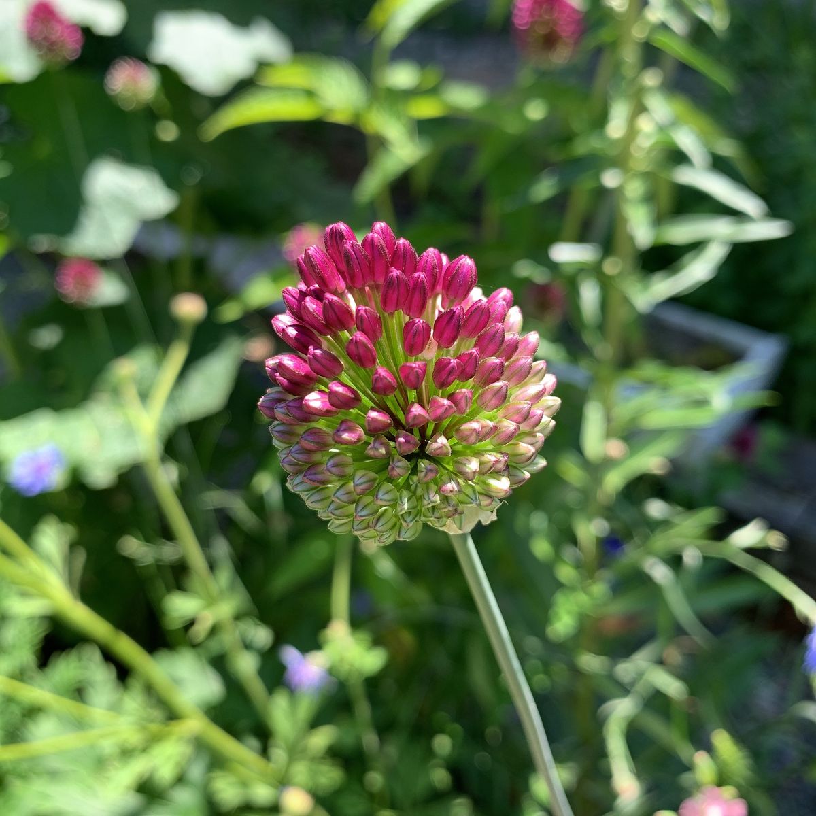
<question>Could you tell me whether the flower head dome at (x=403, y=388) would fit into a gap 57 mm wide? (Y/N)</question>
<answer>Y</answer>
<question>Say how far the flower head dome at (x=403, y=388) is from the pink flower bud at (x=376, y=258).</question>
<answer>15 mm</answer>
